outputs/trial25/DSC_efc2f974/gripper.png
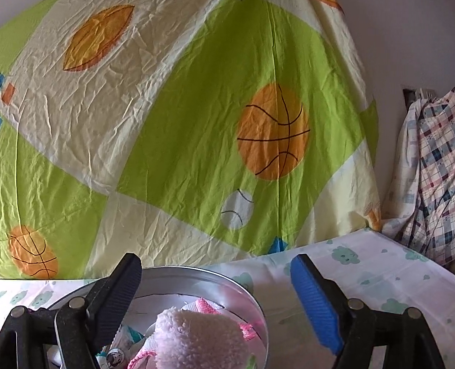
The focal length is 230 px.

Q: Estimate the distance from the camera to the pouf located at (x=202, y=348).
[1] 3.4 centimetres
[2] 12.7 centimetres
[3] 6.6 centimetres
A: 2
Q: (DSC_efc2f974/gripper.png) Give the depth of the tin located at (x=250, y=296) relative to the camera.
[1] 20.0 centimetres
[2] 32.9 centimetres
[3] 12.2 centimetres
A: 1
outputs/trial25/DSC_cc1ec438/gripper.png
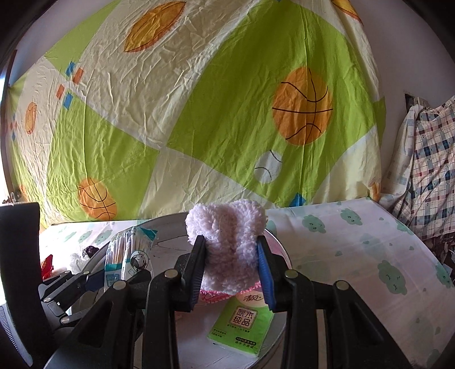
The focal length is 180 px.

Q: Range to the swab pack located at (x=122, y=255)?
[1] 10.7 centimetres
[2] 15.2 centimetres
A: 2
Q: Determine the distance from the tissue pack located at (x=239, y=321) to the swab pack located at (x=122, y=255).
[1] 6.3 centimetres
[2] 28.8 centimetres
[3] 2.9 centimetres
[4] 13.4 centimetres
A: 4
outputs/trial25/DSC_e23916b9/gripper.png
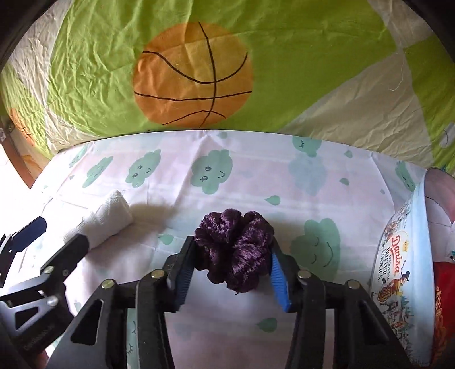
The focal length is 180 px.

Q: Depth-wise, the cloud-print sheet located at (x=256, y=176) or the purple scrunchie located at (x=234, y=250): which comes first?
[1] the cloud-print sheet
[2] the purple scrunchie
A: 2
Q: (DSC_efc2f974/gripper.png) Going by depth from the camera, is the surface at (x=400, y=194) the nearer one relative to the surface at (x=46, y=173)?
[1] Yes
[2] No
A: 2
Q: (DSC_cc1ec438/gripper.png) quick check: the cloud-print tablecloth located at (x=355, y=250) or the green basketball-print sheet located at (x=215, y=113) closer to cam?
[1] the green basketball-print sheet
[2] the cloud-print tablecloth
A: 2
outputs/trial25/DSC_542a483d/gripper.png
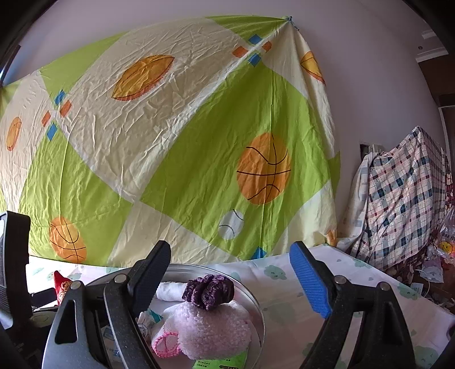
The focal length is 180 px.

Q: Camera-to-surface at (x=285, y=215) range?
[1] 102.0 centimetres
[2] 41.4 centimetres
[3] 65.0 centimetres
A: 2
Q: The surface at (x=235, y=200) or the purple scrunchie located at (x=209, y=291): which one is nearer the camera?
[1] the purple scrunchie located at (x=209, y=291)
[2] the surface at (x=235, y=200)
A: 1
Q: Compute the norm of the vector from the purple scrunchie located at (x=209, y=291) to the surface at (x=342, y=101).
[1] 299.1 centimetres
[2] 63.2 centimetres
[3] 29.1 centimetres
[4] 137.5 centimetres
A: 2
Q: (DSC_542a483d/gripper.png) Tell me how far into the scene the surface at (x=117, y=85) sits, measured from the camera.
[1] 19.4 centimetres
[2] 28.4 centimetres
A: 2
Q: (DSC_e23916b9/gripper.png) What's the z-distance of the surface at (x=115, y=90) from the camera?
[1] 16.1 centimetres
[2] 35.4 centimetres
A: 1
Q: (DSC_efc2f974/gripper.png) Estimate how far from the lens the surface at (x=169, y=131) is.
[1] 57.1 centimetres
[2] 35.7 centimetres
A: 2
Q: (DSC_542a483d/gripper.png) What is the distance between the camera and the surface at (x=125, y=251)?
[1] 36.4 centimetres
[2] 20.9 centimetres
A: 1
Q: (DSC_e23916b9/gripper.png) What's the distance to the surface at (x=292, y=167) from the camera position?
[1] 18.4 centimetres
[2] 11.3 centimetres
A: 1
